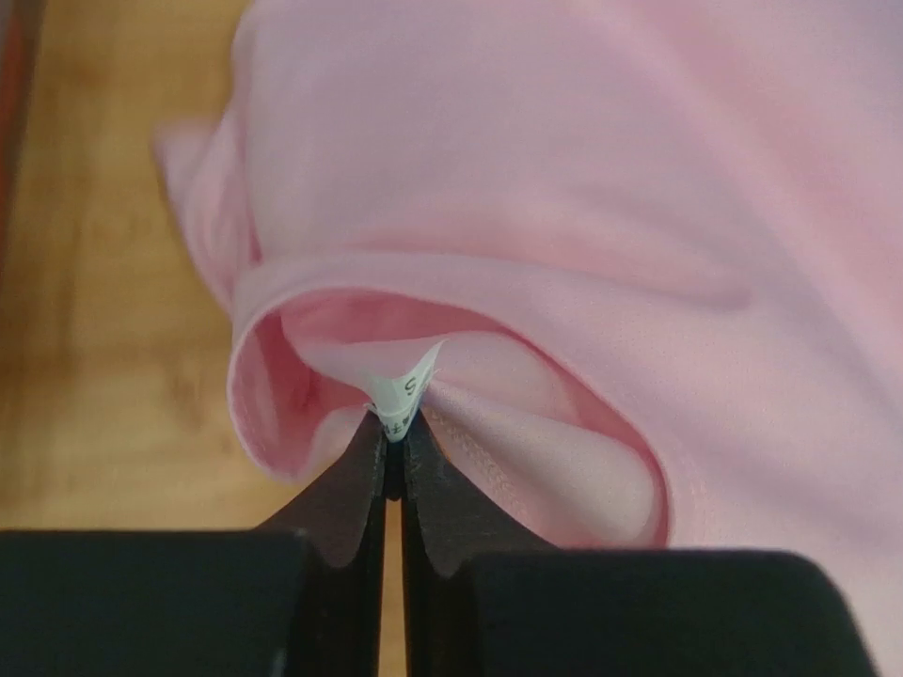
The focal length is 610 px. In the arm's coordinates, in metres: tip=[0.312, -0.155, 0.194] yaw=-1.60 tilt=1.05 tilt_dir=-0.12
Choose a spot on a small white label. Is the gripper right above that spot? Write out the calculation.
Small white label: at (392, 402)
Spot straight below the gripper: (344, 435)
Error right in the image ≈ -0.004 m
Error up in the image ≈ 0.003 m
Image right, in the arm's axes = (cos(yaw), sin(yaw)) = (cos(-1.60), sin(-1.60)) = (-0.029, -1.000)
Image up, in the arm's axes = (-sin(yaw), cos(yaw)) = (1.000, -0.029)
Move = error right × image right + error up × image up = -0.004 × (-0.029, -1.000) + 0.003 × (1.000, -0.029) = (0.003, 0.004) m
Goal = tip + move = (0.312, -0.155) + (0.003, 0.004) = (0.315, -0.151) m
Length of the move = √(0.003² + 0.004²) = 0.005 m
Lined up (within 0.02 m)? 0.005 < 0.02, so yes
